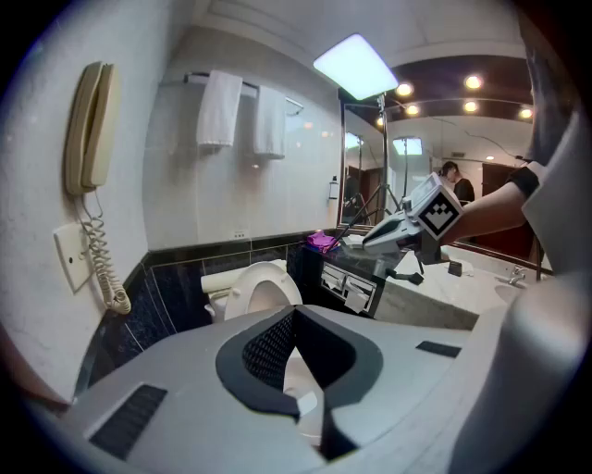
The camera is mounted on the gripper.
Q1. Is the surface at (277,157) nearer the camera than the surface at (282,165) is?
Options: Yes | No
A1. Yes

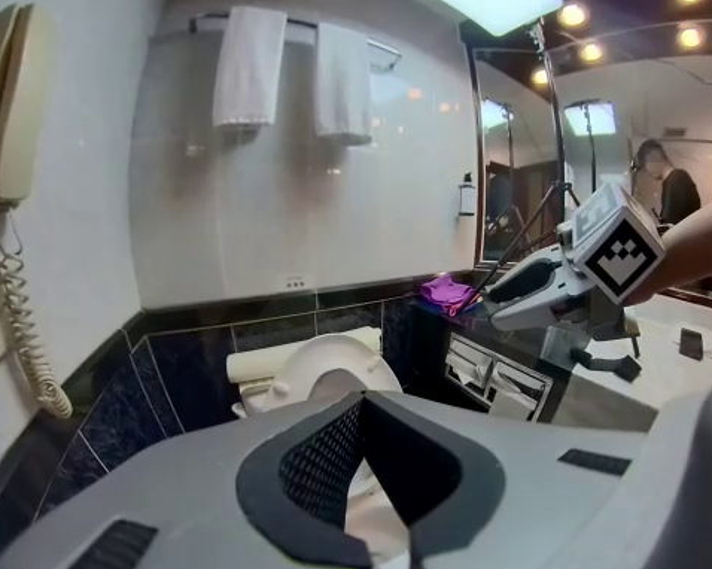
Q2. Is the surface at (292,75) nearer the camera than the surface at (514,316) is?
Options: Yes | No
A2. No

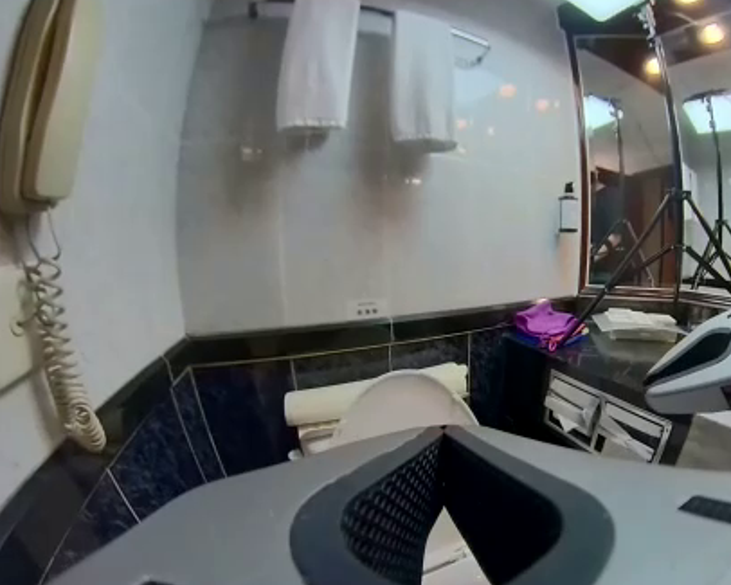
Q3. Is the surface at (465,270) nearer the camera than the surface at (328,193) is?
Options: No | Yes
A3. No

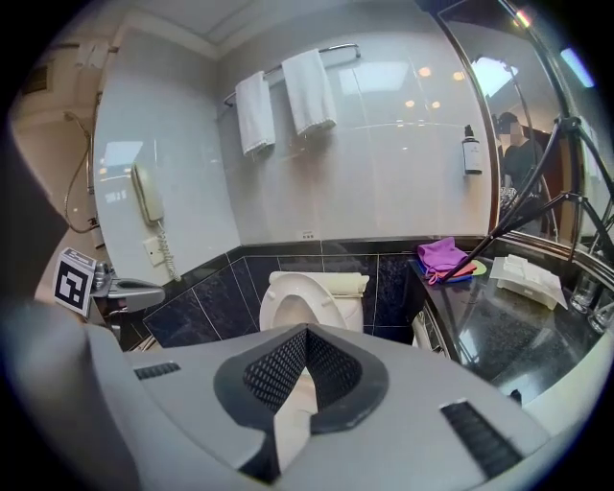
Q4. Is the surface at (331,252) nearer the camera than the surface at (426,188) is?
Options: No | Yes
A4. No

